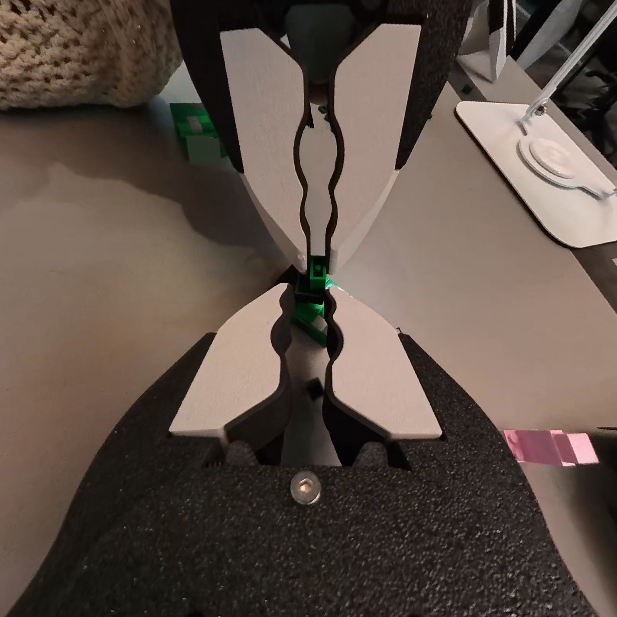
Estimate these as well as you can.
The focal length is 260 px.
<question>What's the depth to point [12, 49]? No need to be exact.</question>
<answer>15 cm</answer>
<question>What's the distance to point [8, 476] from the camera position? No need to be exact.</question>
<answer>11 cm</answer>
<question>Compared to point [115, 256], how much farther from the lens is point [616, 24]? No need to be exact.</question>
<answer>92 cm</answer>
<question>Which is closer to where the photo was taken from, point [352, 342] or point [91, 126]?</question>
<answer>Point [352, 342]</answer>
